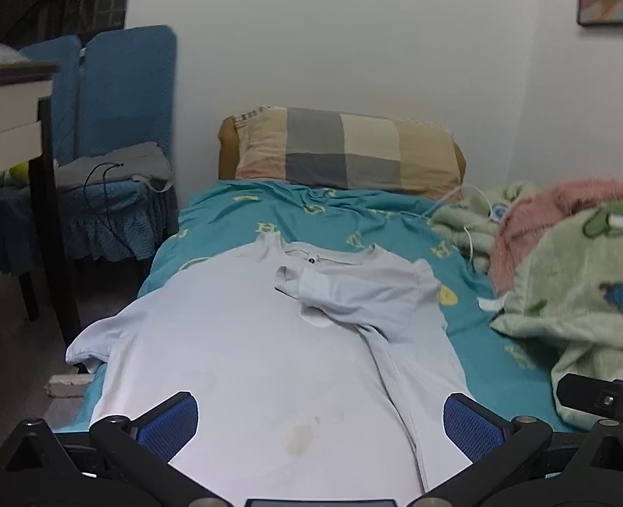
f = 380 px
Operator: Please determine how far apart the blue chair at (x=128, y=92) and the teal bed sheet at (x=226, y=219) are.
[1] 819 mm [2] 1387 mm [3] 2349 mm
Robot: 1
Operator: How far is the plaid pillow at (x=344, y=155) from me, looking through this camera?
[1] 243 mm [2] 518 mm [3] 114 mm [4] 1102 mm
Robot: 4
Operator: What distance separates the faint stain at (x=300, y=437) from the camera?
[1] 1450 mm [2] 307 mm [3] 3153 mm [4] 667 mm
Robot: 2
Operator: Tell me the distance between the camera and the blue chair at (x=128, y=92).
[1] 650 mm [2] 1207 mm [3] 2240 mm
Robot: 2
